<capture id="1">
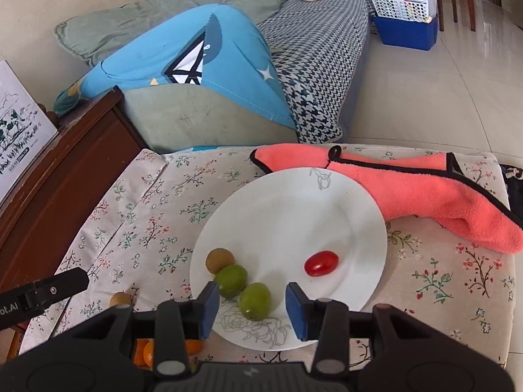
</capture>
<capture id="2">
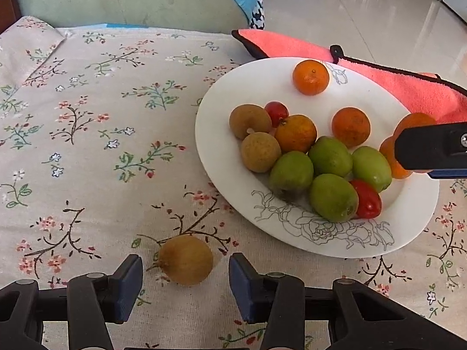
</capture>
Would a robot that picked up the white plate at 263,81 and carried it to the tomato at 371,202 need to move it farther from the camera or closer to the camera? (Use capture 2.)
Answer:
closer
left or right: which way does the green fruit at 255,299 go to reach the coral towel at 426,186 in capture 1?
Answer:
right
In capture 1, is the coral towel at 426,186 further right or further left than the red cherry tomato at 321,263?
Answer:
right
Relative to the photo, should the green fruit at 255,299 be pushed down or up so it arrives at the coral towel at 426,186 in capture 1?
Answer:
up
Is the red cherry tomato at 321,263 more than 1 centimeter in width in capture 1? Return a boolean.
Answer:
true
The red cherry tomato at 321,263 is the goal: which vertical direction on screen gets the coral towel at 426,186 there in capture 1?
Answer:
down
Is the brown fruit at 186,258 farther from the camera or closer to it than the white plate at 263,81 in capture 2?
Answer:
closer
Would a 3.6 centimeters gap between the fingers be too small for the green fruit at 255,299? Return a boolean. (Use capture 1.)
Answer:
false
